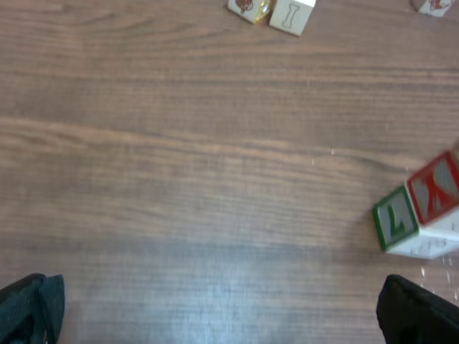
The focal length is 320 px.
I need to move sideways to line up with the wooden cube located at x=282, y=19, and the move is 6.5 cm right.
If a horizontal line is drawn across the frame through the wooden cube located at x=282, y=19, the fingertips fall below it.
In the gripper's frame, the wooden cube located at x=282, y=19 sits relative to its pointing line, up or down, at 7.5 cm up.
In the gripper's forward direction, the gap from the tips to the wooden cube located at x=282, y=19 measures 24.2 cm.
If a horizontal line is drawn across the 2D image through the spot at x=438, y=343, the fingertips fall above it.
